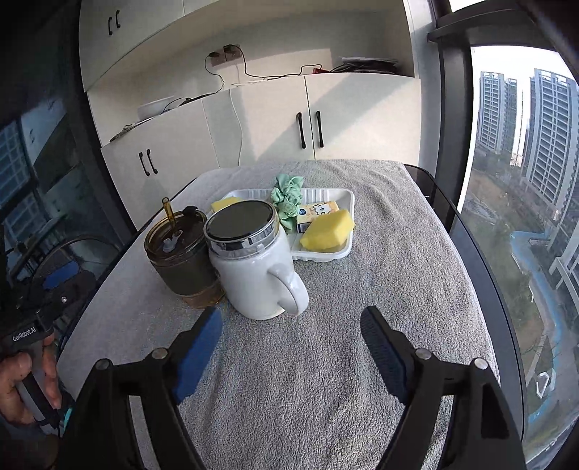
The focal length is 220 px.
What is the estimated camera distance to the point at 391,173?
520 millimetres

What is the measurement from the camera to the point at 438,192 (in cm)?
43.7

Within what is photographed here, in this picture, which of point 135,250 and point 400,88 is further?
point 400,88

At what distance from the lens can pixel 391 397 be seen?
162 millimetres

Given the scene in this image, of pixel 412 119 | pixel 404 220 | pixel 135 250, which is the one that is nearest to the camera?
pixel 404 220

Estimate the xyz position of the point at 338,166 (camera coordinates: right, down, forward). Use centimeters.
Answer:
(13.6, -23.5, 57.9)

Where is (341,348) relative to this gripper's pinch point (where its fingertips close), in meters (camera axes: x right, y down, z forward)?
(0.053, 0.066, 0.084)

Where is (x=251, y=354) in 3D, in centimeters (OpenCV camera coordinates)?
(-4.2, 11.4, 22.3)

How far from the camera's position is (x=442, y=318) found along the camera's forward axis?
208mm

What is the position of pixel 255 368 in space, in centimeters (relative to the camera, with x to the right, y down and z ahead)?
(-3.6, 12.5, 21.0)

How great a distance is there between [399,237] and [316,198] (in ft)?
0.591

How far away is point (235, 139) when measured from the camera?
72.3 cm

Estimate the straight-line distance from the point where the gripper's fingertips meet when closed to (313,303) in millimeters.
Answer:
141

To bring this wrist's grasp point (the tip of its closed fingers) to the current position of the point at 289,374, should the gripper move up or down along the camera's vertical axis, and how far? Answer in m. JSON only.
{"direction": "down", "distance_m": 0.089}

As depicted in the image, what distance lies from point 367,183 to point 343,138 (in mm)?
278

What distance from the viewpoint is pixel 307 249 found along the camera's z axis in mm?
325

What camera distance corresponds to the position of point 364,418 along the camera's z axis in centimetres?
15.2

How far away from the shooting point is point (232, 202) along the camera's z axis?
0.383 m

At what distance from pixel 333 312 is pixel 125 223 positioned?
1.417 meters

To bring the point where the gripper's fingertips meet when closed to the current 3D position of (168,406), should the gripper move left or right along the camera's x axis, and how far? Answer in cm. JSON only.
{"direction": "left", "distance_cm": 3.8}

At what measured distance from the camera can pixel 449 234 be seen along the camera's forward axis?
32.4 cm

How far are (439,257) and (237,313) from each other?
30.3 centimetres

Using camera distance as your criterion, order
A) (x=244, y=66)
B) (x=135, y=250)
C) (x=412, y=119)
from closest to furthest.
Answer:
(x=135, y=250) → (x=412, y=119) → (x=244, y=66)

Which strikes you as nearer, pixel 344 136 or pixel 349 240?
pixel 349 240

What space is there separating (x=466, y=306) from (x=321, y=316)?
0.193 m

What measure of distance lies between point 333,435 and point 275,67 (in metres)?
1.255

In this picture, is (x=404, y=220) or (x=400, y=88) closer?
(x=404, y=220)
